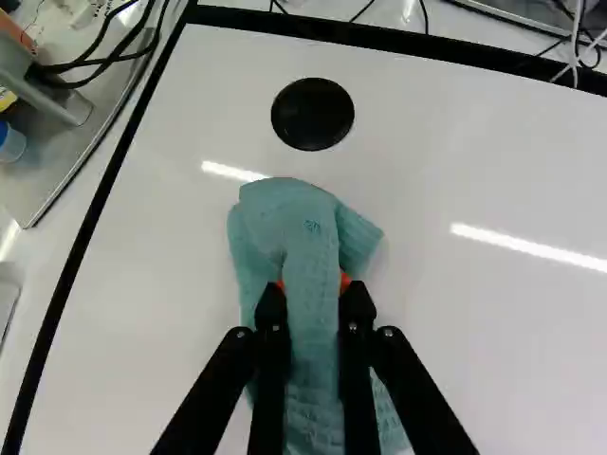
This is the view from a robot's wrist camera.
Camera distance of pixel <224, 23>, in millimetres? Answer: It's about 273 mm away.
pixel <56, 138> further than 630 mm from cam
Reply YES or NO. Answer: NO
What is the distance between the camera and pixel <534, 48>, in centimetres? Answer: Estimated at 24.0 cm.
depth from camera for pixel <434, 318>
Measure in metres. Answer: I'd estimate 0.197 m.
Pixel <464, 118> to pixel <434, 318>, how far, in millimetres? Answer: ~206 mm
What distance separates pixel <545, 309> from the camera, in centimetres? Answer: Maybe 19.4 cm.
